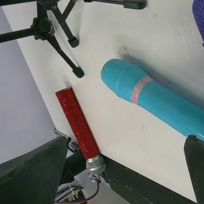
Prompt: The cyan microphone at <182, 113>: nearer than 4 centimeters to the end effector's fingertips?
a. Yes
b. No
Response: b

